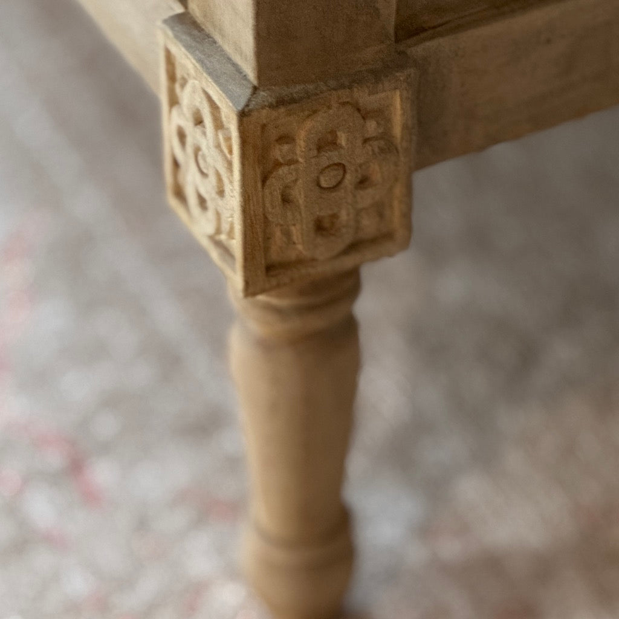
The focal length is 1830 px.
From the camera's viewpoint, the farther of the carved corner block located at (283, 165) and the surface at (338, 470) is the surface at (338, 470).
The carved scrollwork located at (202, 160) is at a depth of 65 cm.
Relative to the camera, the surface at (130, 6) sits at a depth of 70 cm.
